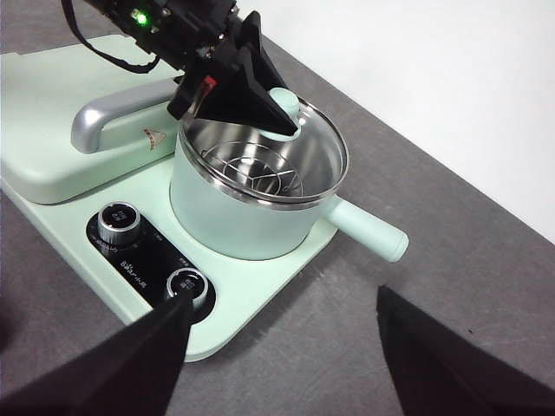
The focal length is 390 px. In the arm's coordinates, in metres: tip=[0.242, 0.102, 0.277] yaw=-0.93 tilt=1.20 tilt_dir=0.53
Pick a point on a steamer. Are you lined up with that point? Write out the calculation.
Steamer: pixel (251, 203)
Going straight down, the gripper lands: below the image
Error right in the image ≈ 0.004 m
Error up in the image ≈ 0.156 m
Image right, in the arm's axes = (cos(yaw), sin(yaw)) = (cos(-0.93), sin(-0.93)) = (0.598, -0.802)
Image up, in the arm's axes = (-sin(yaw), cos(yaw)) = (0.802, 0.598)
Move = error right × image right + error up × image up = 0.004 × (0.598, -0.802) + 0.156 × (0.802, 0.598) = (0.128, 0.090) m
Target = tip + move = (0.242, 0.102) + (0.128, 0.090) = (0.370, 0.192) m
Length of the move = √(0.128² + 0.090²) = 0.156 m
Lined up (within 0.02 m)? 0.156 ≥ 0.02, so no
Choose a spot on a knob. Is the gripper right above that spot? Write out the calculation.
Knob: pixel (285, 106)
Going straight down, the gripper lands: below the image
Error right in the image ≈ 0.014 m
Error up in the image ≈ 0.218 m
Image right, in the arm's axes = (cos(yaw), sin(yaw)) = (cos(-0.93), sin(-0.93)) = (0.598, -0.802)
Image up, in the arm's axes = (-sin(yaw), cos(yaw)) = (0.802, 0.598)
Move = error right × image right + error up × image up = 0.014 × (0.598, -0.802) + 0.218 × (0.802, 0.598) = (0.183, 0.119) m
Target = tip + move = (0.242, 0.102) + (0.183, 0.119) = (0.425, 0.221) m
Length of the move = √(0.183² + 0.119²) = 0.218 m
Lined up (within 0.02 m)? 0.218 ≥ 0.02, so no
